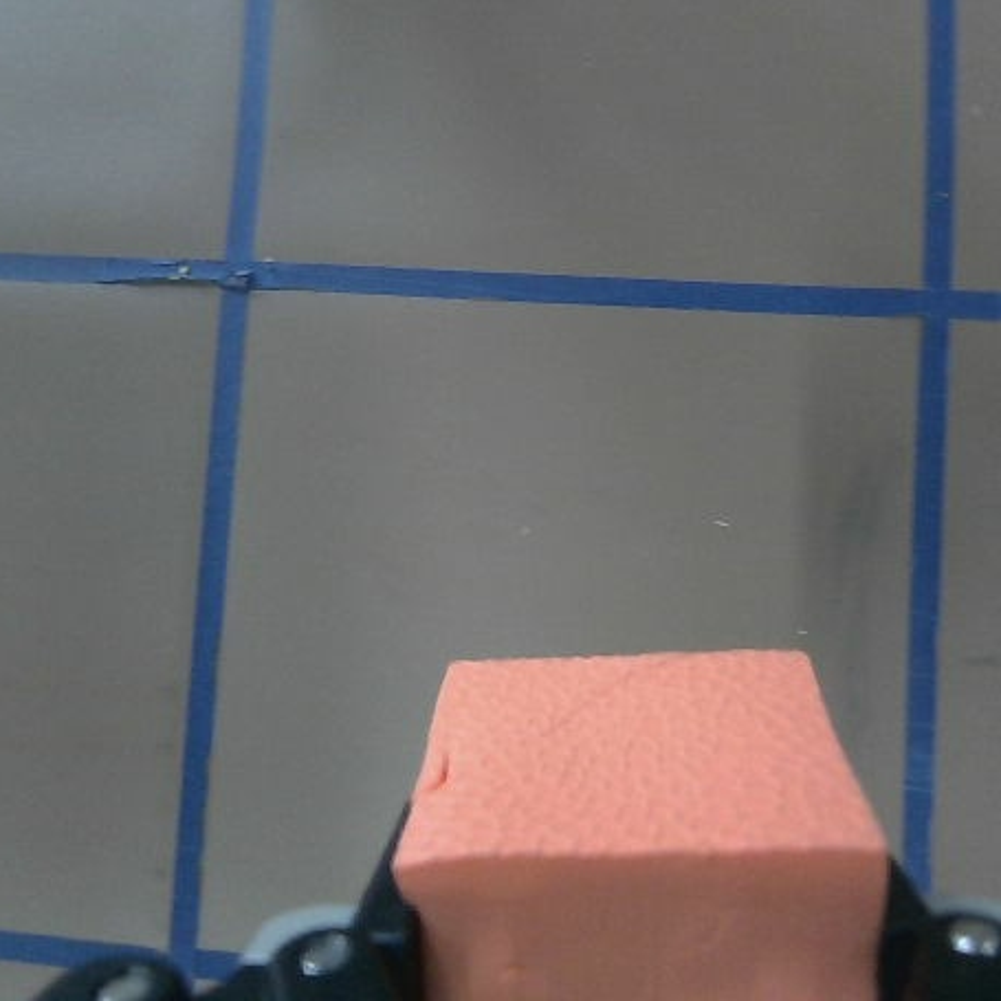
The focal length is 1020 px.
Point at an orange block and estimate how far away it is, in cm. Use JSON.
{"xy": [639, 826], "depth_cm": 11.9}
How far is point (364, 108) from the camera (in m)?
0.361
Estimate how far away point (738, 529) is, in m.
0.343
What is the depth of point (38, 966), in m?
0.349
